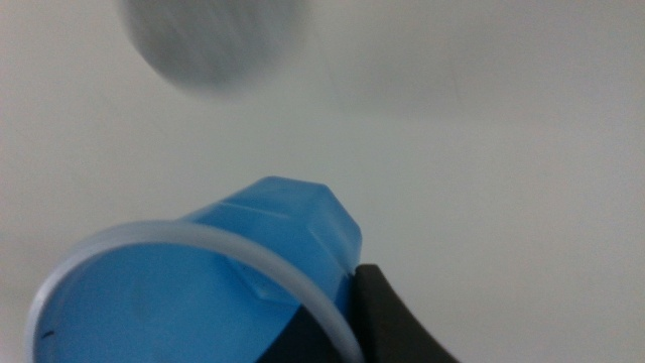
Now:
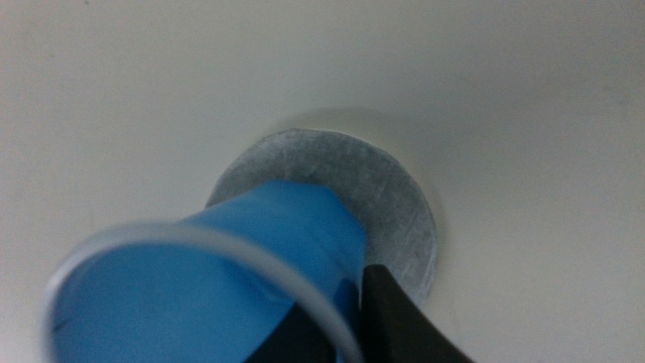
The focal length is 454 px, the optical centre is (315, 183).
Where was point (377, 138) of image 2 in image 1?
out of view
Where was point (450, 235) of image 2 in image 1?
out of view
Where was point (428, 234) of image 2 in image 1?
out of view
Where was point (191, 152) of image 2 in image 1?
out of view
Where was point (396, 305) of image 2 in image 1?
on the gripper
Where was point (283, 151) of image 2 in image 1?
out of view
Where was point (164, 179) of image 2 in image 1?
out of view
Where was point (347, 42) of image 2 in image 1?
out of view
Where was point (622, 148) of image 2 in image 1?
out of view
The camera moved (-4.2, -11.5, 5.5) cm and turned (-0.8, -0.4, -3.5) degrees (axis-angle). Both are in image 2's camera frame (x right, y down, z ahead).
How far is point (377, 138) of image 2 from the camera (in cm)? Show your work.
Same point in image 1: out of view, so can't triangulate
Depth ≈ 16.8 cm
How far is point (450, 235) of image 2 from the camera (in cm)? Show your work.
Same point in image 1: out of view, so can't triangulate
Depth ≈ 16.7 cm
